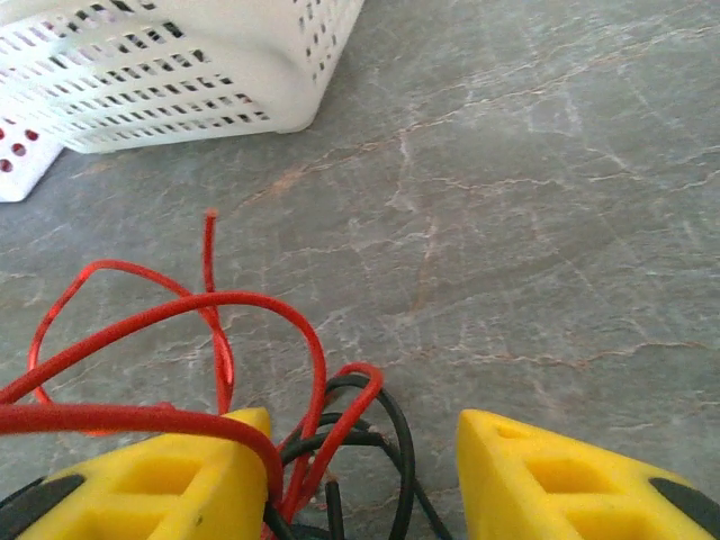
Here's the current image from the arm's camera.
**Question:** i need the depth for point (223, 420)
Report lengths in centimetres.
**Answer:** 7 centimetres

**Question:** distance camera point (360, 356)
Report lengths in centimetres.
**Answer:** 15 centimetres

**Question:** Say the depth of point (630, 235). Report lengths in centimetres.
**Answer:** 14 centimetres

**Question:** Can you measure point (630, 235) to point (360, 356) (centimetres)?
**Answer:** 10 centimetres

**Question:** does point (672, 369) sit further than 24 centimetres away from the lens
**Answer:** no

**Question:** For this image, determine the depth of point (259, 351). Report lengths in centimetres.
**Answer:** 17 centimetres

